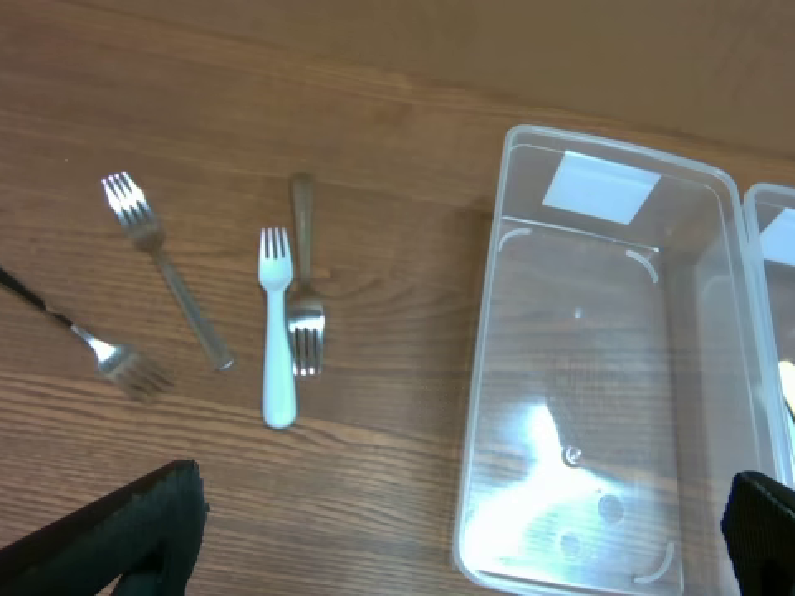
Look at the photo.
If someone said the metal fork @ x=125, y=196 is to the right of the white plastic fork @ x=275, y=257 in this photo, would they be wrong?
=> yes
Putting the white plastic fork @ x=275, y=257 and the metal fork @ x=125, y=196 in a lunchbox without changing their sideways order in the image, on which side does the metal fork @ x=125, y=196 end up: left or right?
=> left
